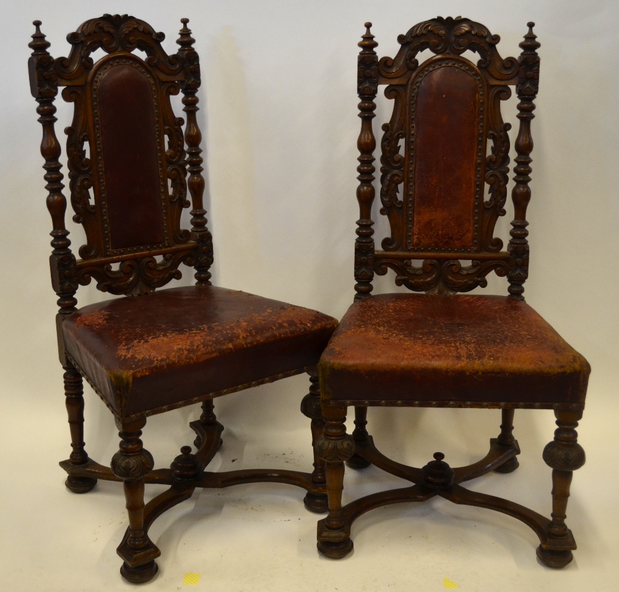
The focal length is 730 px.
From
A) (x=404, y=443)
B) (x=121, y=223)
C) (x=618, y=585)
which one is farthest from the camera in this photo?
(x=404, y=443)

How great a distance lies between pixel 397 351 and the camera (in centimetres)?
183

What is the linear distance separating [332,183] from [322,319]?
709mm

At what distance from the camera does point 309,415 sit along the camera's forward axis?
215cm

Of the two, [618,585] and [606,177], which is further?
[606,177]

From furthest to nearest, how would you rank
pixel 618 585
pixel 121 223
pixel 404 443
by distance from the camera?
pixel 404 443 → pixel 121 223 → pixel 618 585

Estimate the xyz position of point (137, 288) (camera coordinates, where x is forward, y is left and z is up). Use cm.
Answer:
(230, 54, 2)

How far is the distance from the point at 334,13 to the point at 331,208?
0.65m

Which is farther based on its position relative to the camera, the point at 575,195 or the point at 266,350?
the point at 575,195

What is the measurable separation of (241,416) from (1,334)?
96cm

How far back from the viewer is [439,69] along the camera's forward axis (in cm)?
220

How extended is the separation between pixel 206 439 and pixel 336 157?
1.08 m

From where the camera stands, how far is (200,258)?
2.45 m

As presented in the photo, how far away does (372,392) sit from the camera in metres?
1.83

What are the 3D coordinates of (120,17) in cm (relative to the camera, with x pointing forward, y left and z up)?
(216, 56, 82)

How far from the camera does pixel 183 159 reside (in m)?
2.38

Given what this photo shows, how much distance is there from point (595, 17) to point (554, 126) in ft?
1.16

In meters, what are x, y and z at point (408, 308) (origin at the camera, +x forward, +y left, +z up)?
(2.15, -0.29, -0.04)

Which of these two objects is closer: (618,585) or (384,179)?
(618,585)

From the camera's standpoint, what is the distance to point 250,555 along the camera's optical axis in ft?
6.68

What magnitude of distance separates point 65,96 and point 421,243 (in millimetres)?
1145

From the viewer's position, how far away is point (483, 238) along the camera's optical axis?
2293mm

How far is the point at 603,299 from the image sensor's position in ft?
8.58
